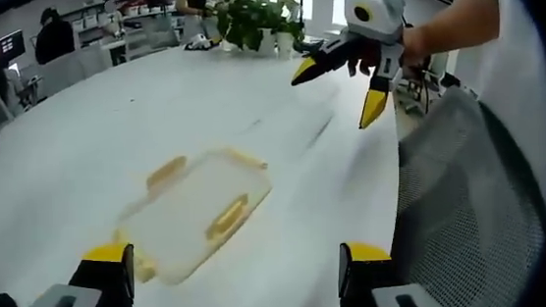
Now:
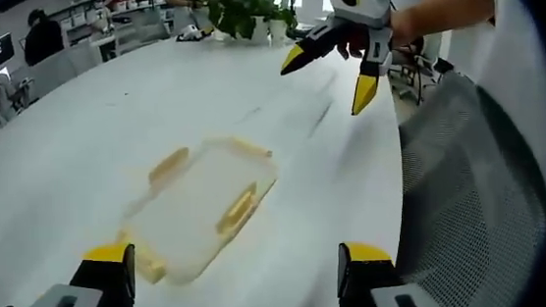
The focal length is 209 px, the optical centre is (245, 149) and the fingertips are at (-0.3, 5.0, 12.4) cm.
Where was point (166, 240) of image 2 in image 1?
[159, 243]
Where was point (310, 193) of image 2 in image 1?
[303, 205]
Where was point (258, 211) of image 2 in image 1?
[250, 220]
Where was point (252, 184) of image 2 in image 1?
[244, 195]
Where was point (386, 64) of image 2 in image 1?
[396, 79]
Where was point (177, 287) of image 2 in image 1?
[167, 287]
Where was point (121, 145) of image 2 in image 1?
[123, 150]
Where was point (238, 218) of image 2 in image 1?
[228, 226]
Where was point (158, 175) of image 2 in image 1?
[156, 180]
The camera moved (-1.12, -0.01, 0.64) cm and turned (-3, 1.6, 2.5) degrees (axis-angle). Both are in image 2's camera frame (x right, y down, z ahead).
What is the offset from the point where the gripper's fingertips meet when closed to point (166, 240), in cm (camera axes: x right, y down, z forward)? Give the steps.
In image 1: (159, 243)
Lens distortion: too large to triangulate
Depth ≈ 17.9 cm
Right of the camera ≈ -7.7 cm
Down from the camera ≈ 9.0 cm
From the fingertips = (right, down, depth) − fingertips = (-7.7, 9.0, 17.9) − (-0.3, 5.0, 12.4) = (-7.4, 4.0, 5.5) cm
Between the fingers? no
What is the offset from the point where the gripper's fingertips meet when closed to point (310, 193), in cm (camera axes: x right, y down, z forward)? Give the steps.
In image 1: (303, 205)
Lens distortion: small
Corrected for the turn = (303, 205) rotated by (3, -1.6, -2.5) degrees = (298, 191)
Parallax in x = 298 − 310 = -12 px
Pixels from centre = 298 − 245 = 53 px
Depth = (focal length × move right − pixels from centre × move ahead) ÷ parallax = (209 × (-1.12) − 53 × 0.64) ÷ (-12) = (-234.08 − 33.92) ÷ (-12) = -268 ÷ (-12) = 22.3 cm
Right of the camera ≈ 7.4 cm
Down from the camera ≈ 5.0 cm
From the fingertips = (right, down, depth) − fingertips = (7.4, 5.0, 22.3) − (-0.3, 5.0, 12.4) = (7.7, 0.0, 9.9) cm
Between the fingers? no
